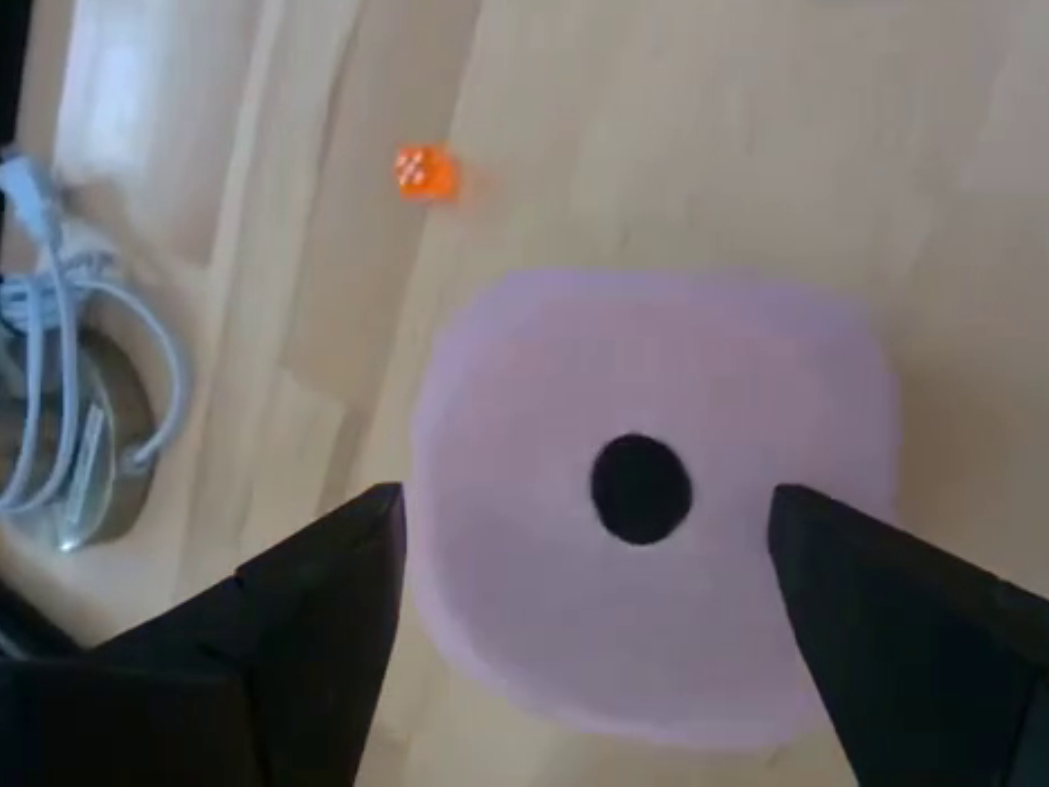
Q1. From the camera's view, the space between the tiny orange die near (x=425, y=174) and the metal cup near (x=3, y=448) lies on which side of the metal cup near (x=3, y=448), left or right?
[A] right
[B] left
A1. A

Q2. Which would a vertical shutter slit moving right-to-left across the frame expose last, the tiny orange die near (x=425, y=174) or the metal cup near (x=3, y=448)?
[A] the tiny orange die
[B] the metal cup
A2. B

